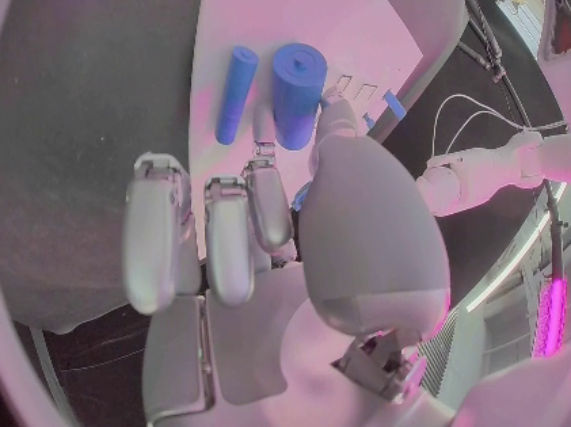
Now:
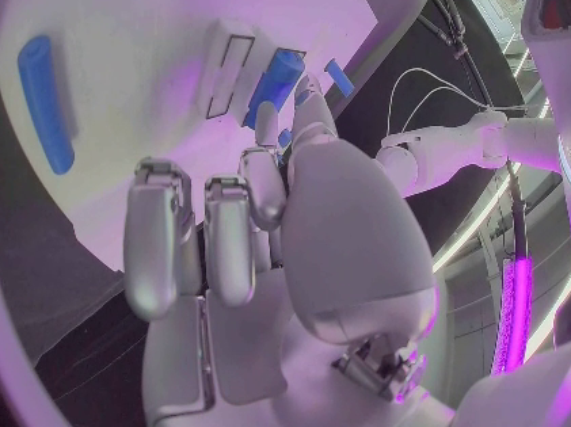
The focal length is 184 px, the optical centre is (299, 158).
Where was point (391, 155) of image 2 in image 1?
[435, 174]
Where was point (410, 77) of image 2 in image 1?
[452, 104]
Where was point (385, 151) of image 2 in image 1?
[431, 170]
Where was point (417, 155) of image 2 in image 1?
[459, 175]
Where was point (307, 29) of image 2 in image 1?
[375, 67]
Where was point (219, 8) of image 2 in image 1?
[332, 54]
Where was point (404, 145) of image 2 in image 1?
[448, 166]
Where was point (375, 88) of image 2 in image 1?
[419, 114]
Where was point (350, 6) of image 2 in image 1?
[403, 47]
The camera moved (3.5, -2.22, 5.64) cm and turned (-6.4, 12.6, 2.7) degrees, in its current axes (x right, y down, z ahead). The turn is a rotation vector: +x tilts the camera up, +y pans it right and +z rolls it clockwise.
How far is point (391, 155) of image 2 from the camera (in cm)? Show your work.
Match in image 1: (435, 174)
Lens distortion: too large to triangulate
Depth by eye ≈ 32.5 cm
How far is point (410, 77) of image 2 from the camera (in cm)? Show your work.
Match in image 1: (452, 104)
Lens distortion: too large to triangulate
Depth by eye ≈ 63.0 cm
